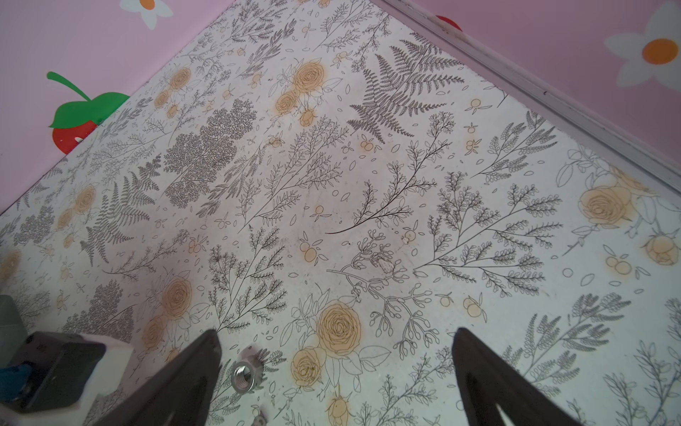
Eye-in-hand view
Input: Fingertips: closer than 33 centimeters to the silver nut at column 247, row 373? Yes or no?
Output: yes
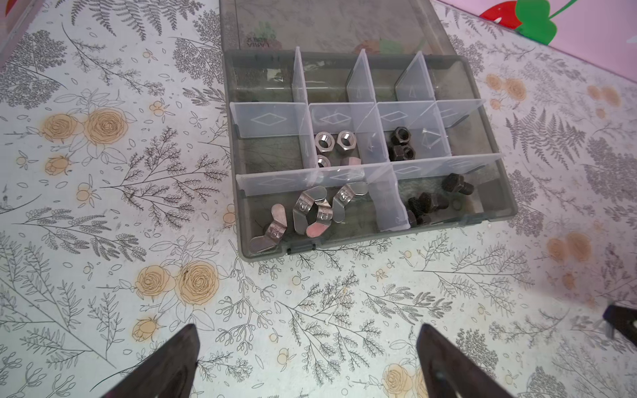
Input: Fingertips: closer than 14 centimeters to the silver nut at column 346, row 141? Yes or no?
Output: no
